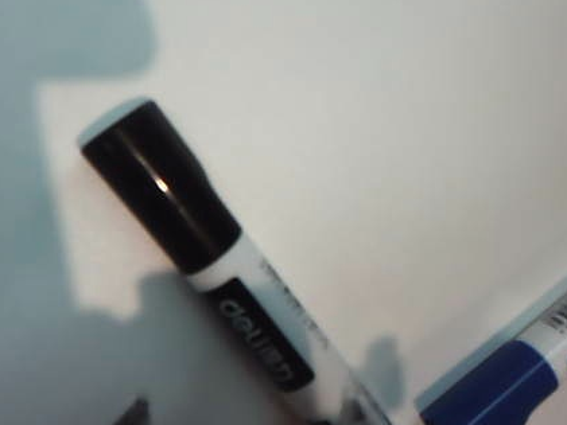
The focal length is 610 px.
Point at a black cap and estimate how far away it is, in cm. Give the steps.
Pixel: (140, 153)
Endpoints: (107, 114), (222, 251)
Size in the image = sqrt((222 - 107)^2 + (251 - 114)^2) = 179 px
Real size ≈ 3.5 cm
Distance = focal length * real size / size in the image = 610 * 3.5 / 179 = 11.9 cm
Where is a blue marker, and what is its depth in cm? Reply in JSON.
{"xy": [485, 409], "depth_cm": 14.2}
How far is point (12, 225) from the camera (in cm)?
11.3
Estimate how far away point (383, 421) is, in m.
0.13
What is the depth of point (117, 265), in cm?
12.1
